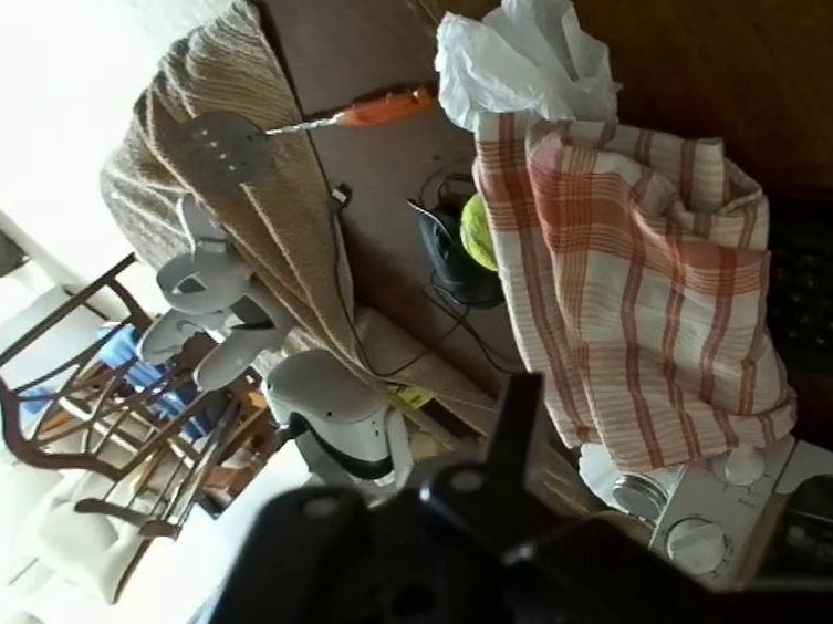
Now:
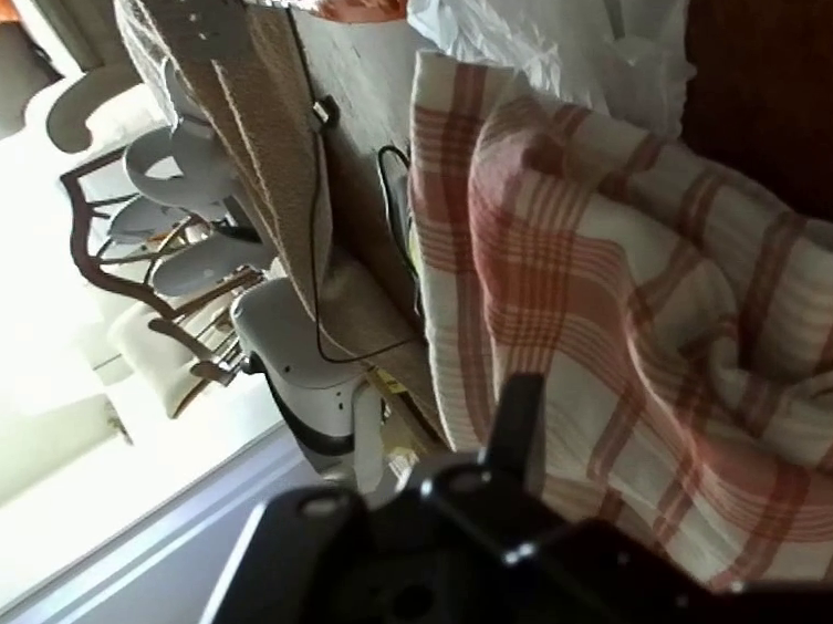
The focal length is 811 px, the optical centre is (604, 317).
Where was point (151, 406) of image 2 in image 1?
[84, 600]
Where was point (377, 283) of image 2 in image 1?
[390, 321]
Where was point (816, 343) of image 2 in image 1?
[719, 192]
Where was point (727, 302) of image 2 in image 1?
[671, 188]
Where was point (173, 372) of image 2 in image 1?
[103, 555]
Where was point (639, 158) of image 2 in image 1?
[605, 135]
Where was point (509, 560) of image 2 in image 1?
on the gripper
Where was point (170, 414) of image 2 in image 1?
[110, 599]
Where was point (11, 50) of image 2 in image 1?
out of view
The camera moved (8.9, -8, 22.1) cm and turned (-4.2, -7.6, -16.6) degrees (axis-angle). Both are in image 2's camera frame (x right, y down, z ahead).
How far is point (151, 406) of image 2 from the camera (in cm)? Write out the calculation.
Same point in image 1: (84, 600)
Lens distortion: small
With the camera's turn undone = (84, 600) rotated by (4.2, 7.6, 16.6) degrees = (186, 387)
Parallax in x = 186 - 151 = 35 px
Pixels from centre = 186 - 604 = -418 px
Depth = (focal length · move right - pixels from centre · move ahead) / parallax = (811 · 8.9 - (-418) · 22.1) / 35 = (7217.9 - (-9237.8)) / 35 = 16455.7 / 35 = 470.2 cm
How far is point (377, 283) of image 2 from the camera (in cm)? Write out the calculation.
Same point in image 1: (390, 321)
Lens distortion: small
With the camera's turn undone = (390, 321) rotated by (4.2, 7.6, 16.6) degrees = (516, 218)
Parallax in x = 516 - 377 = 139 px
Pixels from centre = 516 - 604 = -88 px
Depth = (focal length · move right - pixels from centre · move ahead) / parallax = (811 · 8.9 - (-88) · 22.1) / 139 = (7217.9 - (-1944.8)) / 139 = 9162.7 / 139 = 65.9 cm
